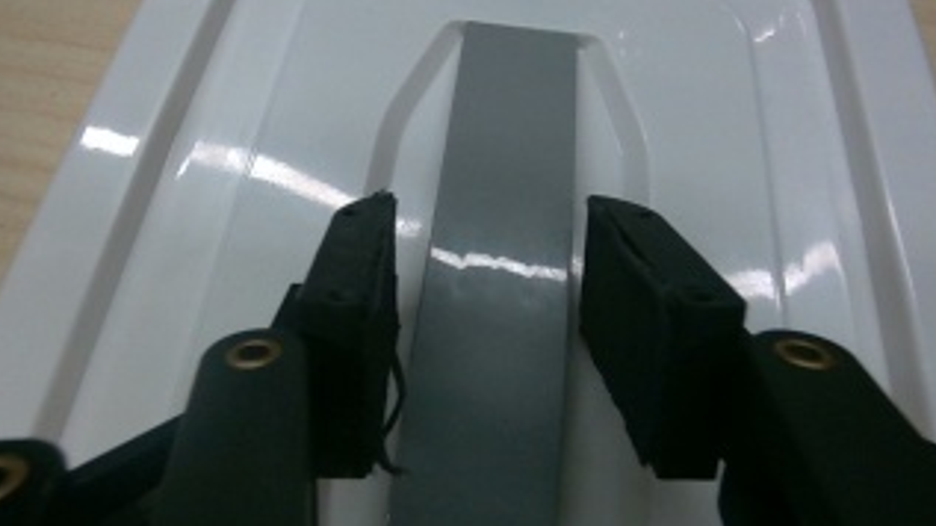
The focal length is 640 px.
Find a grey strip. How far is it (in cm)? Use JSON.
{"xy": [500, 193], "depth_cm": 10.1}
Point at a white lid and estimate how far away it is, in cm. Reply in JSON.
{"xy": [178, 175], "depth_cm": 12.7}
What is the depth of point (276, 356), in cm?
6.6
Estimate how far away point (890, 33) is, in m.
0.135
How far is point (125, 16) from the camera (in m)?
0.154
